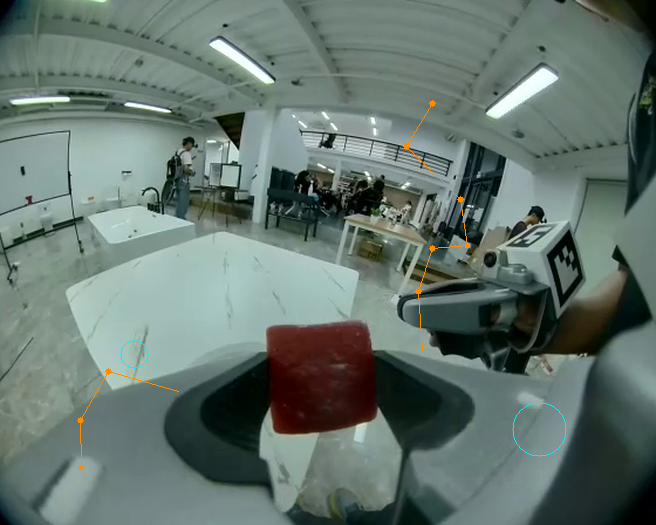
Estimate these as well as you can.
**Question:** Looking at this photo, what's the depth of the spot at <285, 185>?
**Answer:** 446 cm

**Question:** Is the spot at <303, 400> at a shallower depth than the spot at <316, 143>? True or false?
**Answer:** True

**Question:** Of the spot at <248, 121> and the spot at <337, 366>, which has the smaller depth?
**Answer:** The spot at <337, 366>

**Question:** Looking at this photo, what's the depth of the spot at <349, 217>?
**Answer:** 222 cm

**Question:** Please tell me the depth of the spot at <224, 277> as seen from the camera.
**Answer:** 48 cm

